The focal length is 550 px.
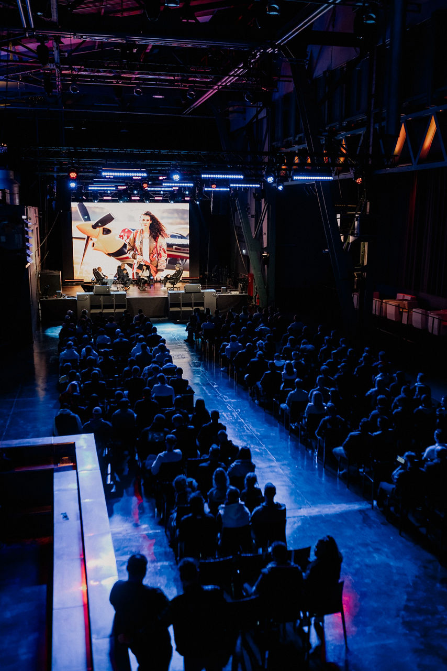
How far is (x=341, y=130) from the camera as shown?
51.5ft

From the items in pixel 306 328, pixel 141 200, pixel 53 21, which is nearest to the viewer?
pixel 53 21

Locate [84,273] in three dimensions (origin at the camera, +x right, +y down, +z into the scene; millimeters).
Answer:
(-6717, -2973, 26812)

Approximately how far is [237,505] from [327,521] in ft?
6.55

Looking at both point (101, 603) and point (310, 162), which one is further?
point (310, 162)

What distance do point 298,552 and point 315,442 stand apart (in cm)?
493

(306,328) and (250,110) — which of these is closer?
(306,328)

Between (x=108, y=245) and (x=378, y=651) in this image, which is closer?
(x=378, y=651)

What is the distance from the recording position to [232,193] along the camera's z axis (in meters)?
24.4

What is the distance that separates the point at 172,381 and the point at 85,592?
6.19m

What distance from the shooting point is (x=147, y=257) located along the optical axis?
26844 millimetres

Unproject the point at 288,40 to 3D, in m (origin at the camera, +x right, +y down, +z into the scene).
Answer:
(1.30, -5.91, 11.12)

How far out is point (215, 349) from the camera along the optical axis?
16.3 metres

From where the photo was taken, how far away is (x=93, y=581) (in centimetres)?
456

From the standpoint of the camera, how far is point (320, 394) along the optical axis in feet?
30.4

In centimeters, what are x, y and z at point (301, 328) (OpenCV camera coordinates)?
(222, -20, 1584)

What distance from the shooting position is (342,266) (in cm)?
1554

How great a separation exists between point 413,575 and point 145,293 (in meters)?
18.6

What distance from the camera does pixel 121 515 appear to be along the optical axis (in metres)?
7.46

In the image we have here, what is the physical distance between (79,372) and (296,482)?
5.50 meters

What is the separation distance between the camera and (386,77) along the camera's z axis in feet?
40.8

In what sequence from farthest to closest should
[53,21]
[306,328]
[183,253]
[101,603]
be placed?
[183,253], [306,328], [53,21], [101,603]

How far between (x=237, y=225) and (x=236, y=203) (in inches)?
204
